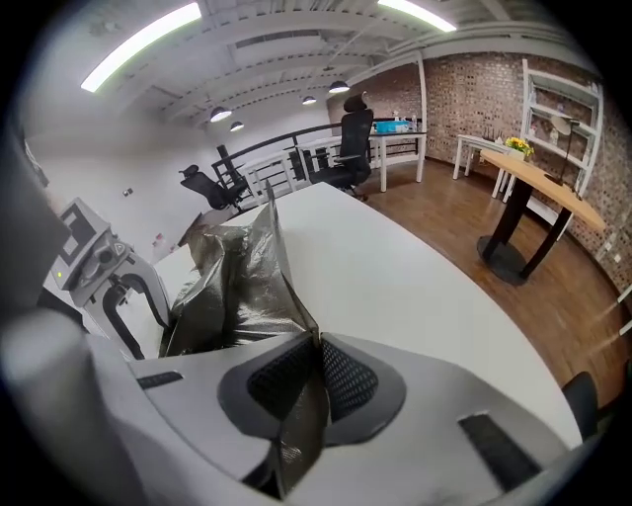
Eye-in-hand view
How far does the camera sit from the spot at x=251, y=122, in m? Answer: 3.990 m
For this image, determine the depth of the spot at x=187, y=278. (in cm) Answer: 22.3 cm
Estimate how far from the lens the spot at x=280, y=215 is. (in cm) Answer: 28.9 cm
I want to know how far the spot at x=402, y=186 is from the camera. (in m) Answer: 1.922 m
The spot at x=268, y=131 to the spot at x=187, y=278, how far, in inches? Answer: 252.8 in
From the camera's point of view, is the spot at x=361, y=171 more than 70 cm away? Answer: yep
